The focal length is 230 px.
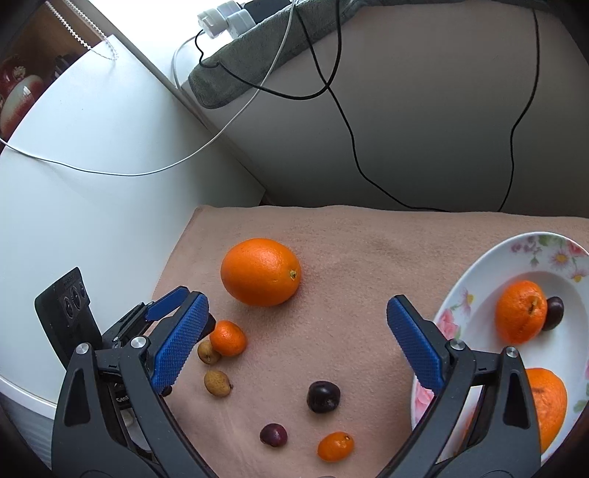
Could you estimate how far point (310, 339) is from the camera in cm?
17.6

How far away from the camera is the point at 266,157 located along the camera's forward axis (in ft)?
1.376

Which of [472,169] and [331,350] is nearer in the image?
[331,350]

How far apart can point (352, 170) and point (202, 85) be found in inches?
11.35

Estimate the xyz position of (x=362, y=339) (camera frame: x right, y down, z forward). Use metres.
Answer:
(0.051, 0.083, 0.155)

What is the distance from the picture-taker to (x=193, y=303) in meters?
0.094

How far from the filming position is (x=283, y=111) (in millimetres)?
301

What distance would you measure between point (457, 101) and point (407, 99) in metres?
0.063

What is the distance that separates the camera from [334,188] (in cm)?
42.5

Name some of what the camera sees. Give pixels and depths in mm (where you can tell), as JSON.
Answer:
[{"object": "flowered plate", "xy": [479, 279], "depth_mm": 107}, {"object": "white wall panel", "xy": [92, 184]}, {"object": "kumquat", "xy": [336, 446]}, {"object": "big orange", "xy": [261, 272], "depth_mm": 178}, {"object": "mandarin", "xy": [521, 311]}, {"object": "dark cherry", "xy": [552, 313]}]

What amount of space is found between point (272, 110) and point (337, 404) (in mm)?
364

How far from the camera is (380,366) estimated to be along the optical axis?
0.137m

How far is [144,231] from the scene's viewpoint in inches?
12.33

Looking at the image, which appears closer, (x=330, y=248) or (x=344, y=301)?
(x=344, y=301)

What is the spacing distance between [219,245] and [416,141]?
0.308 metres

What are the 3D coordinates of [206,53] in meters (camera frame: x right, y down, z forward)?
(-0.152, -0.305, 0.273)

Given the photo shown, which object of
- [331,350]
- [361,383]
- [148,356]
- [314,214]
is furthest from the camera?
[314,214]

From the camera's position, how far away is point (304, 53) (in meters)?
0.205
